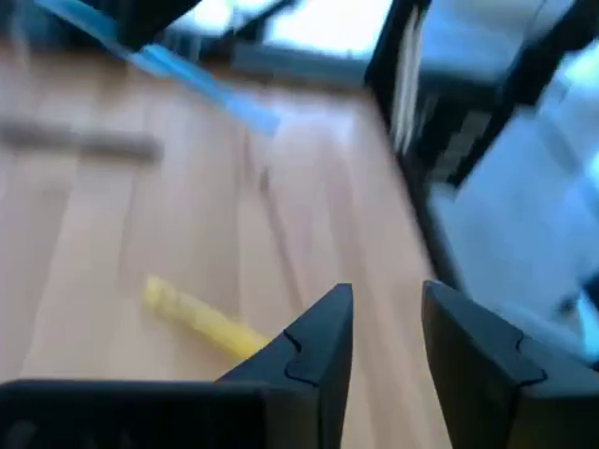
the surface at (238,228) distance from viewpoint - 38 centimetres
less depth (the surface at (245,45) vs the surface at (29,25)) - The surface at (29,25)
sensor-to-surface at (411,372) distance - 33 centimetres
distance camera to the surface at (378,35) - 55 centimetres
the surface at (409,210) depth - 45 centimetres
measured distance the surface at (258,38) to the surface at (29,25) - 25 centimetres
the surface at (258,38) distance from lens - 54 centimetres
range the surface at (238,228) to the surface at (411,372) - 20 centimetres
